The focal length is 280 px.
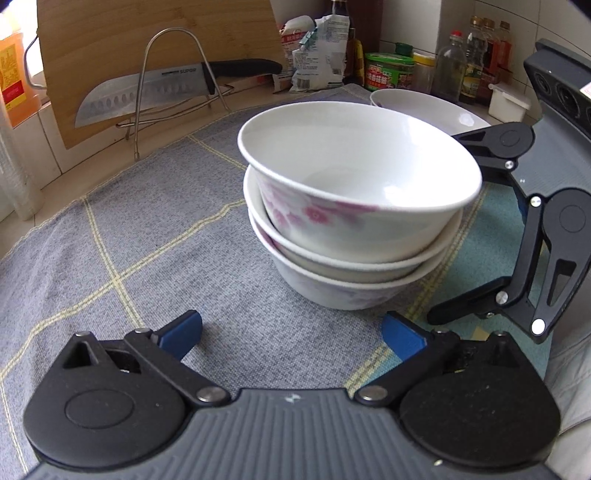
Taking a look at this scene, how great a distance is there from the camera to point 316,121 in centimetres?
15.1

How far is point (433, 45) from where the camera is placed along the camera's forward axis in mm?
419

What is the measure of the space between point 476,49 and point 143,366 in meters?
0.76

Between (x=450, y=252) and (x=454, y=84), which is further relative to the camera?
(x=454, y=84)

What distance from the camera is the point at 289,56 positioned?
0.42 m

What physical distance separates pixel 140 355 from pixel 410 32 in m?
0.70

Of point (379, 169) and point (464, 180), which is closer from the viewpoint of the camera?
point (464, 180)

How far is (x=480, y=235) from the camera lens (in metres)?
0.20

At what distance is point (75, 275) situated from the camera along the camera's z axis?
17.1 cm

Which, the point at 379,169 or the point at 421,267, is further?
the point at 379,169

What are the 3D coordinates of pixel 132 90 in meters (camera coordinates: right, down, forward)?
(-0.189, -0.185, 0.246)

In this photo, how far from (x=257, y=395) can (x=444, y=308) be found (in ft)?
0.41

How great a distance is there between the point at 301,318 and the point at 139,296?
0.352 ft

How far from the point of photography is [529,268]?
4.03 inches

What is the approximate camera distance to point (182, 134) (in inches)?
12.71

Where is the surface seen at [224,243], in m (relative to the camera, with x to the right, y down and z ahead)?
(-0.048, -0.002, 0.191)

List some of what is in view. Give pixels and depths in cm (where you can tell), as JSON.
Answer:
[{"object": "wooden cutting board", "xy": [110, 37]}, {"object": "grey checked cloth", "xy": [129, 240], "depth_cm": 19.5}, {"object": "knife", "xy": [147, 94], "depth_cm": 26.1}]

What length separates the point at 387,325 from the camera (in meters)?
0.13
